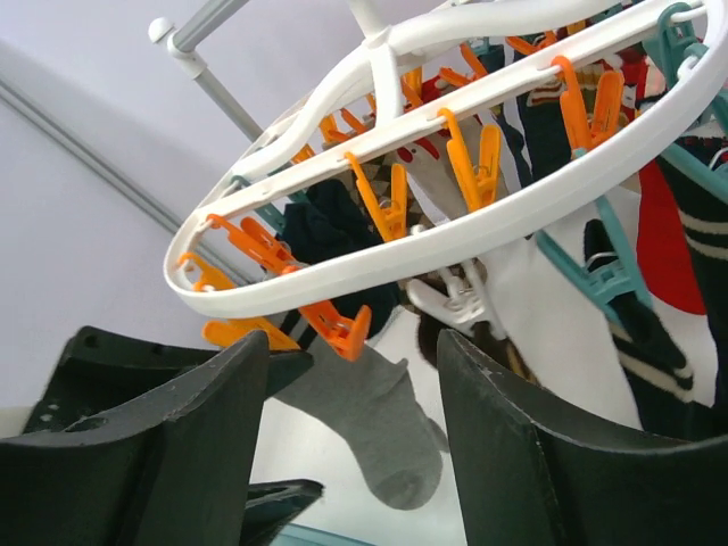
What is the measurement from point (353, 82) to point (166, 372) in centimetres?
21.4

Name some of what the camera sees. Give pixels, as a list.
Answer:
- plain grey sock [387,422]

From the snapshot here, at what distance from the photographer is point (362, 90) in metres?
0.30

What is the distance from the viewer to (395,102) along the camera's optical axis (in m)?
0.26

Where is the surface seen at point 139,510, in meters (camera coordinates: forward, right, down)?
(0.066, -0.032, 0.032)

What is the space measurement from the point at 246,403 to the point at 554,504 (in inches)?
3.20

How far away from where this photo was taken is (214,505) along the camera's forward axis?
9.6 centimetres

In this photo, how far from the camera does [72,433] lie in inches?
2.71

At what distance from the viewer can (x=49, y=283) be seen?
2.736 feet

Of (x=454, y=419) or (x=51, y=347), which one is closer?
(x=454, y=419)

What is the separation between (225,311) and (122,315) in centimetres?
83.0

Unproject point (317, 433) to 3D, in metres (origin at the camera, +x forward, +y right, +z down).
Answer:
(0.708, -0.070, 0.231)

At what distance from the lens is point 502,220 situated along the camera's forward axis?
15.3cm

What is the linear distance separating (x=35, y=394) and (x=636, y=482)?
3.148 feet

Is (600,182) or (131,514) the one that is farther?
(600,182)

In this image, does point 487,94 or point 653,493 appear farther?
point 487,94

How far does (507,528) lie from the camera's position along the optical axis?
0.08 meters

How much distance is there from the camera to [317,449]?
0.69 m
